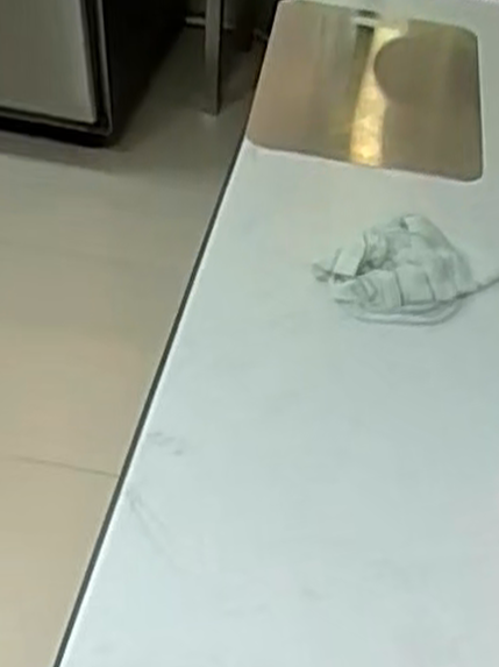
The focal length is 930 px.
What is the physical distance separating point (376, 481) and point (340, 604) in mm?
137

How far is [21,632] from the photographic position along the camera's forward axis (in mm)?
2020

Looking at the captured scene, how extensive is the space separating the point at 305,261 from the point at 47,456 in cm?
120.0

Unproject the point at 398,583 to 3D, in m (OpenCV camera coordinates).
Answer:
(0.125, 0.210, 0.758)

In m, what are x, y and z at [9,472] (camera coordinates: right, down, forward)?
(-0.526, 0.311, 2.085)

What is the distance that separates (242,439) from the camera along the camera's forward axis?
2.917ft

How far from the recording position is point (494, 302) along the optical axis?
3.300 ft

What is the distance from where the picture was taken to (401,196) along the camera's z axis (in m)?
1.100

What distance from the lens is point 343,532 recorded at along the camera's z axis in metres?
0.804

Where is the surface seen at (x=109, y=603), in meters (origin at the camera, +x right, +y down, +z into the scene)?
(-0.113, 0.220, 0.748)

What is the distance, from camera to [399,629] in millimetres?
723

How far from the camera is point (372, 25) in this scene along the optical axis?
1552mm

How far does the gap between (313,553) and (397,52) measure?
96.1cm

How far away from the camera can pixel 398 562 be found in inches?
30.49

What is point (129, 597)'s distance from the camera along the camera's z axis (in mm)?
757

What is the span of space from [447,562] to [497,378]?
0.228 metres
